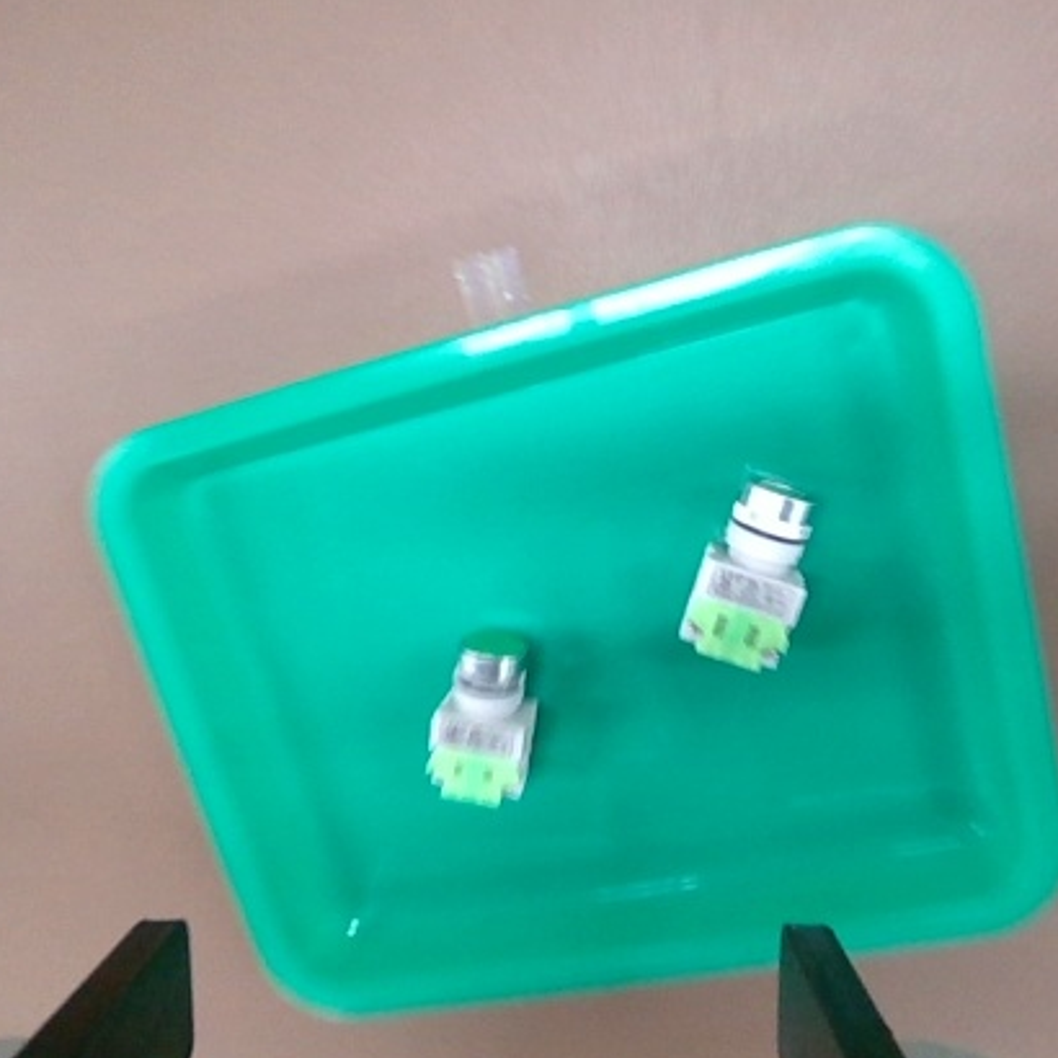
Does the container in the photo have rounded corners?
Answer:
Yes, it does.
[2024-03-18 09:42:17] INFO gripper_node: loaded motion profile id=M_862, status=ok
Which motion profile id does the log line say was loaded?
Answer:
M_862
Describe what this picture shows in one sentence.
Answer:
Two small white and light-green parts that look like push-button switches lie in a green plastic tray on a brownish surface, with dark gripper fingers at the bottom edge.
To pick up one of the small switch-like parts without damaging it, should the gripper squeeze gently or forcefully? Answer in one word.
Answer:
Gently
Report the depth value at the green tray at (290, 610).
Answer:
Judging by eye, the green tray at (290, 610) is 0.428 metres from the camera.
i wonder if the green tray at (290, 610) is wider than 0.16 metres
Write 1 for yes and 0 for no.
Answer:
1
